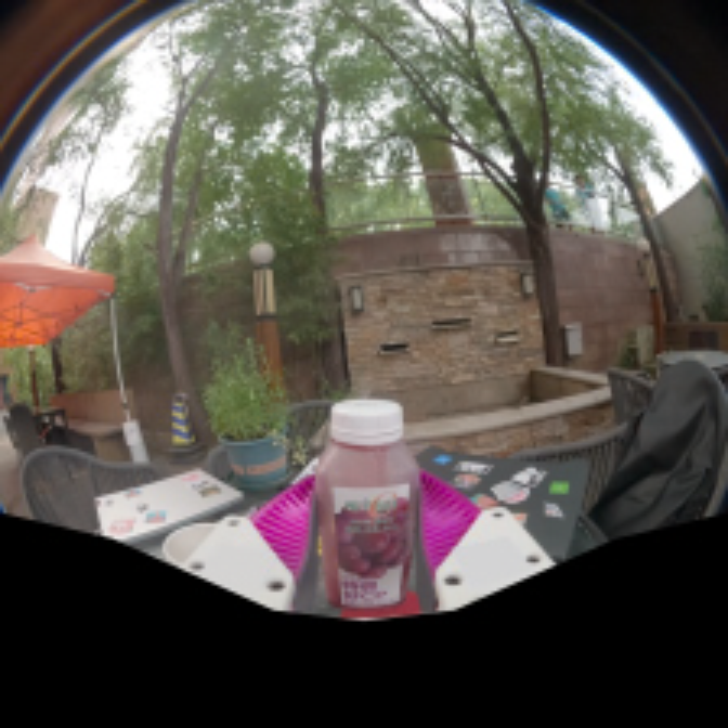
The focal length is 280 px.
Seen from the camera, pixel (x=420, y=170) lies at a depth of 9.4 feet.
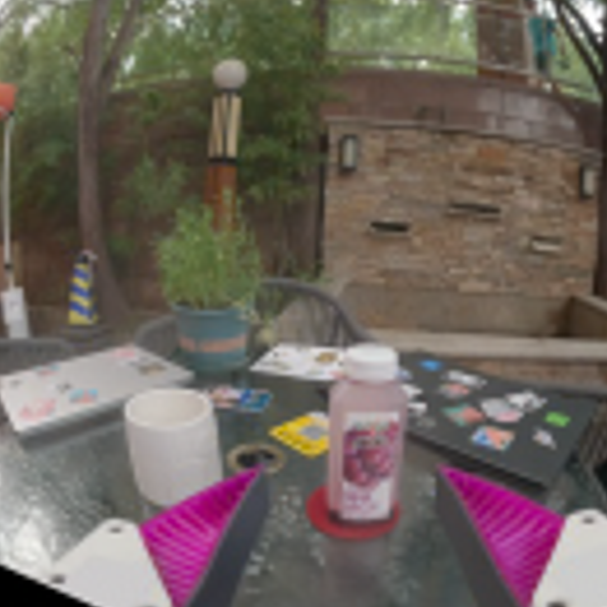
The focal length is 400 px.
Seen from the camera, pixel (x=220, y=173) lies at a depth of 9.0 feet.
